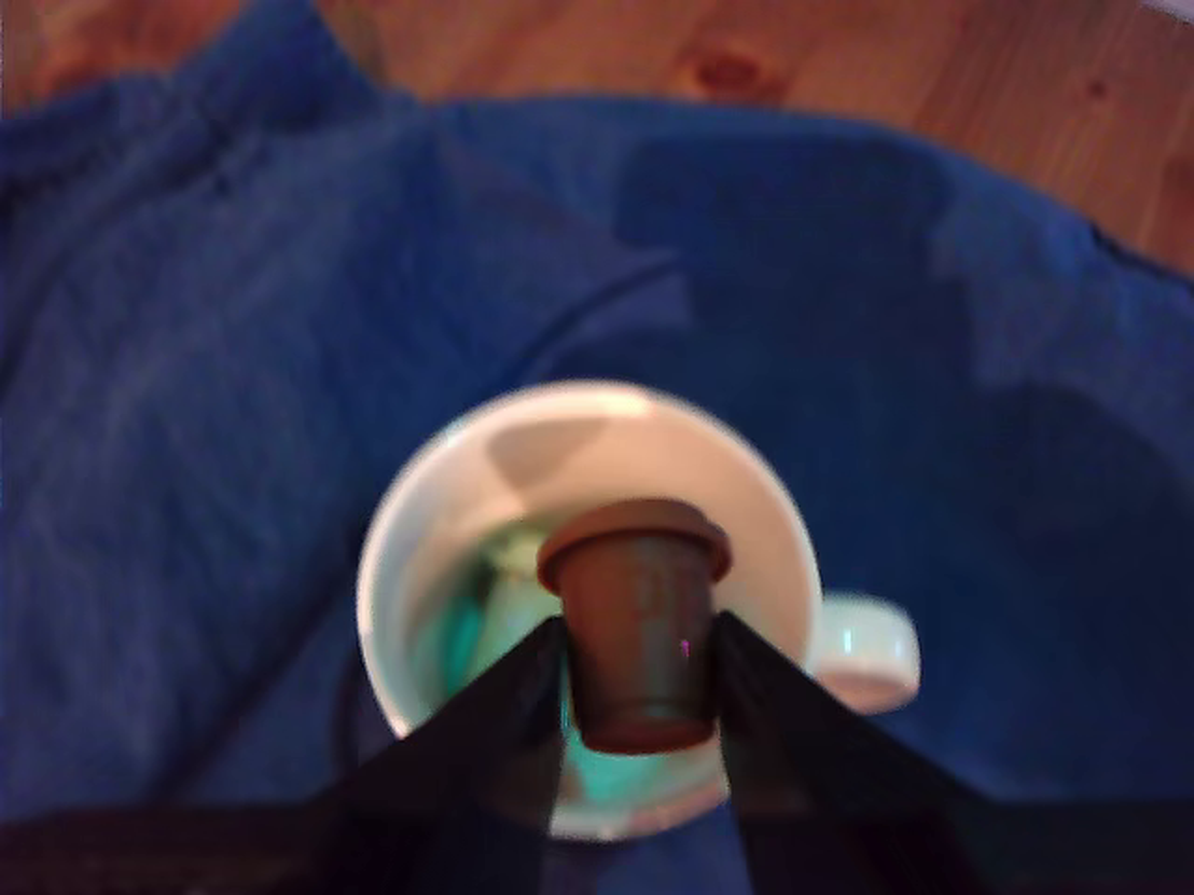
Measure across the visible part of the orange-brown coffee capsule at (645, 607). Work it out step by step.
Real size ≈ 3.3 cm
Edges: (619, 502), (680, 746)
Size in pixels = √((680 − 619)² + (746 − 502)²) = 252 px
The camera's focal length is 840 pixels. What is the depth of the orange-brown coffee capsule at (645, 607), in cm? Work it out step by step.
Depth = focal length × real size ÷ size in pixels = 840 × 3.3 ÷ 252 = 11.0 cm
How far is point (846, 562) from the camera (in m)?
0.227
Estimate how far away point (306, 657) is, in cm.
20.4
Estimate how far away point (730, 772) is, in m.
0.113
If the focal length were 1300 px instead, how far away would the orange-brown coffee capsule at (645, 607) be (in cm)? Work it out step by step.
Depth = focal length × real size ÷ size in pixels = 1300 × 3.3 ÷ 252 = 17.0 cm
